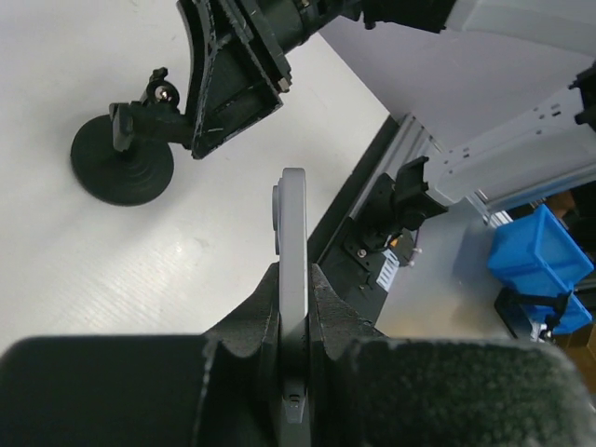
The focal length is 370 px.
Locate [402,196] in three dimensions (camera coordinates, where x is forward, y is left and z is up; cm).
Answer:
(53.0, -14.9, 4.7)

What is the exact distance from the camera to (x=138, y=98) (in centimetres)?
47.4

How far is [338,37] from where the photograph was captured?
2.482 ft

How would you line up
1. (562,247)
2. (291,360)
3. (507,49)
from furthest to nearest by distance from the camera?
(562,247), (507,49), (291,360)

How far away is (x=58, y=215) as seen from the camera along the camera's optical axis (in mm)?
388

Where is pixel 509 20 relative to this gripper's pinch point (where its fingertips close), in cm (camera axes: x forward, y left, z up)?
(13.7, -16.8, 18.2)

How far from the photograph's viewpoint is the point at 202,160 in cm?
50.0

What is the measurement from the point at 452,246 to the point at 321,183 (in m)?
0.33

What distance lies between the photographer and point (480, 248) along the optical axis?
31.50 inches

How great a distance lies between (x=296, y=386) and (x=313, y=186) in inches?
20.05

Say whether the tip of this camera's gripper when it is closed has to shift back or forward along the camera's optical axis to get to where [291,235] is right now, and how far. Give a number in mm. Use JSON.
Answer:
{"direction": "back", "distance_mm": 39}

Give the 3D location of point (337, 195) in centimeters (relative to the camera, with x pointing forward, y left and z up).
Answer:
(61.9, -6.3, 5.8)

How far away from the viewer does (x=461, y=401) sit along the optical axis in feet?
0.10

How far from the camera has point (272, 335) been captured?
0.259 ft

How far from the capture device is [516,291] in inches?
30.53

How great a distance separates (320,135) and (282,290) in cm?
56.7

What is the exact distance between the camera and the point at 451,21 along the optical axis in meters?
0.29

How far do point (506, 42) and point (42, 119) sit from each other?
0.71m

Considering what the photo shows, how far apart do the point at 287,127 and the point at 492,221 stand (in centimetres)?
55.9

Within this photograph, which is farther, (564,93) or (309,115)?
(309,115)

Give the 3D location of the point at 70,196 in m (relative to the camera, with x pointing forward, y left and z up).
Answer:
(0.399, 0.254, 0.036)

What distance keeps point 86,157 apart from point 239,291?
0.784ft

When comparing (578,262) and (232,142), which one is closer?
(232,142)

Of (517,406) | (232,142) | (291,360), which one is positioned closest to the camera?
(517,406)

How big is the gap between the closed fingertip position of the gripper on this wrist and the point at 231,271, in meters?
0.34

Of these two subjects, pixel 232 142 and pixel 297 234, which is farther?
pixel 232 142

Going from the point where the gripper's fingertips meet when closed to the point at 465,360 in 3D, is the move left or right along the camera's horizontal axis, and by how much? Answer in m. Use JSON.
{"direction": "right", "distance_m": 0.017}
